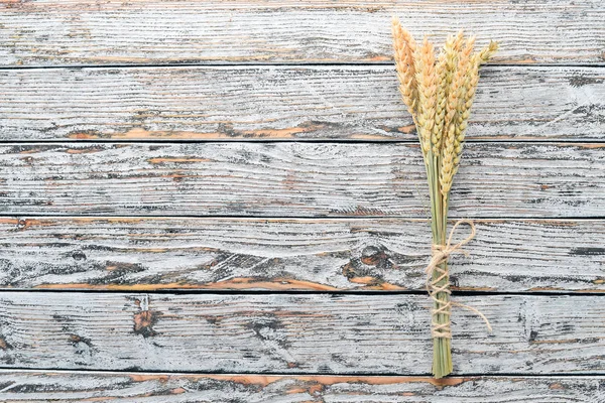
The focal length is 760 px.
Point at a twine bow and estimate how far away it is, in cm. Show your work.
Position in the image: (444, 282)
Edge pixels: (443, 337), (454, 224)
Apparent size = √((454 − 443)² + (337 − 224)²) = 114 px
True size ≈ 9.7 cm
Depth = focal length × true size ÷ apparent size = 760 × 9.7 ÷ 114 = 64.7 cm
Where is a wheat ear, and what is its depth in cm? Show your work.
Position in the image: (454, 118)
Edge pixels: (442, 194), (470, 37)
Apparent size = √((470 − 442)² + (194 − 37)²) = 159 px
True size ≈ 13.3 cm
Depth = focal length × true size ÷ apparent size = 760 × 13.3 ÷ 159 = 63.6 cm
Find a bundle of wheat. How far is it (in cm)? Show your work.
Position in the image: (441, 147)
Edge pixels: (441, 377), (450, 35)
Apparent size = √((450 − 441)² + (377 − 35)²) = 342 px
True size ≈ 28.8 cm
Depth = focal length × true size ÷ apparent size = 760 × 28.8 ÷ 342 = 64.0 cm
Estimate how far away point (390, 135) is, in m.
0.680
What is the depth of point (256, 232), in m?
0.683
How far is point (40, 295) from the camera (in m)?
0.687
